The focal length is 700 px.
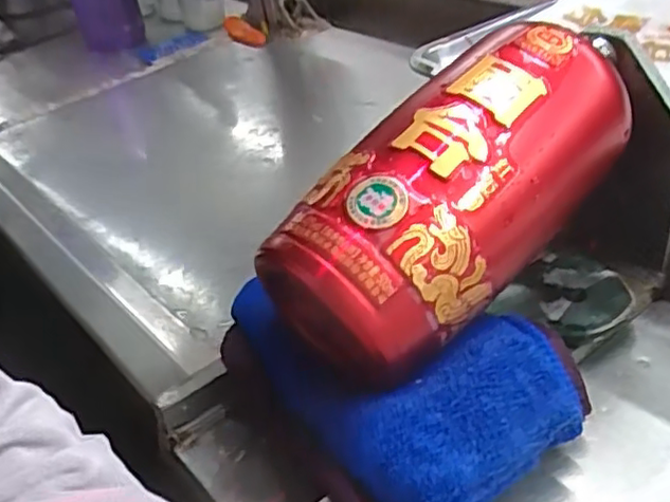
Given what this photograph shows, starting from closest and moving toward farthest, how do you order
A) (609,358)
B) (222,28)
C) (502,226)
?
(502,226) → (609,358) → (222,28)

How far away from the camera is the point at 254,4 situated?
848 mm

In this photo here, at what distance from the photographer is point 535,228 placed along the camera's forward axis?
291mm

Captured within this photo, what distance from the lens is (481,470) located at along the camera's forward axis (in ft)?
0.813

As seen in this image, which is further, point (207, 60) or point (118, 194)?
point (118, 194)

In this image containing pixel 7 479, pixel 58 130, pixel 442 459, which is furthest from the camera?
pixel 58 130

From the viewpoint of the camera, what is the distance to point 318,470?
267 millimetres

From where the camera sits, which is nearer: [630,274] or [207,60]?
[630,274]

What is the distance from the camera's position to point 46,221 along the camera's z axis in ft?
1.722

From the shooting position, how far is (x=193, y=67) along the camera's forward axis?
0.758 m

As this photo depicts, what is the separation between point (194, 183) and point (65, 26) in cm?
30.8

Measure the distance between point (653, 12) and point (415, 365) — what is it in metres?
0.436

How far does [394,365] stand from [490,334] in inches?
1.79

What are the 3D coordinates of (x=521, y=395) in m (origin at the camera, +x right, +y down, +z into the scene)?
(0.070, 0.054, 0.263)

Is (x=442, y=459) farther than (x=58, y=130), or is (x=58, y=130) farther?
(x=58, y=130)

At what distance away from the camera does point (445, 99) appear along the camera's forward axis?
280 mm

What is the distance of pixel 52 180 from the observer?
81.7 cm

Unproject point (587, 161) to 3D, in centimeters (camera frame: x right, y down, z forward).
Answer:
(10.8, -3.8, 30.0)

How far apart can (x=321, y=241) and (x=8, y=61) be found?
0.740 m

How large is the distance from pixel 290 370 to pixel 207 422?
0.049m

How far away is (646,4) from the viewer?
1.871 ft

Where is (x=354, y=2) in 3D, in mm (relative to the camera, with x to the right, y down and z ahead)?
(23, -303, 858)

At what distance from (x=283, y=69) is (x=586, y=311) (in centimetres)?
54.1
